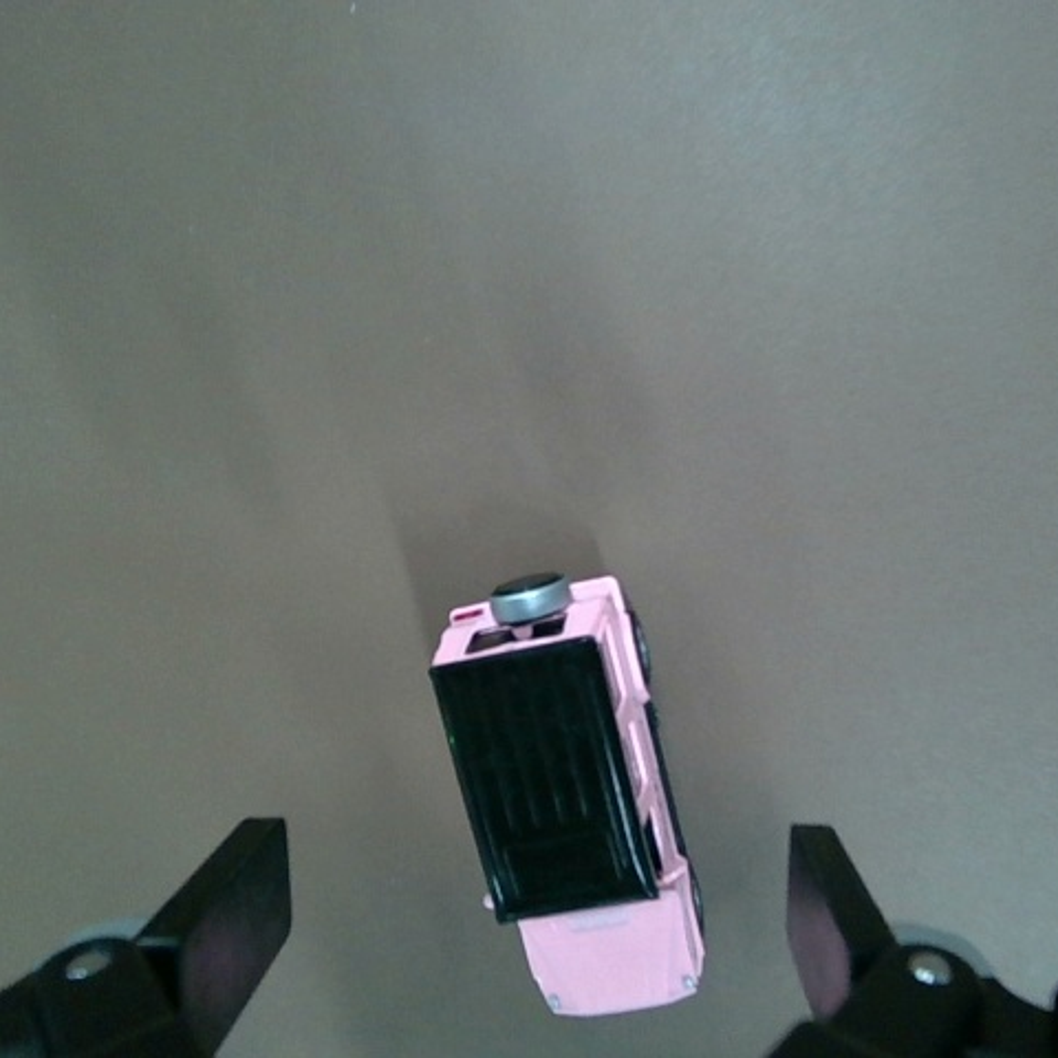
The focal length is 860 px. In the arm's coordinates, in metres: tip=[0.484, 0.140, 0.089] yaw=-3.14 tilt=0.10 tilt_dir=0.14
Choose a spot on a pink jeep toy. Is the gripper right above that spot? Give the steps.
Pink jeep toy: pixel (541, 671)
Going straight down, the gripper lands at: (567, 775)
Gap right in the picture ~ -0.006 m
Gap up in the picture ~ 0.025 m
Picture right, in the arm's axes = (cos(yaw), sin(yaw)) = (cos(-3.14), sin(-3.14)) = (-1.000, -0.002)
Picture up, in the arm's axes = (-sin(yaw), cos(yaw)) = (0.002, -1.000)
Move = gap right * picture right + gap up * picture up = -0.006 * (-1.000, -0.002) + 0.025 * (0.002, -1.000) = (0.006, -0.025) m
Goal = tip + move = (0.484, 0.140) + (0.006, -0.025) = (0.490, 0.115) m
Length of the move = sqrt(0.006**2 + (-0.025)**2) = 0.026 m
Lined up (within 0.02 m)? 0.026 >= 0.02, so no
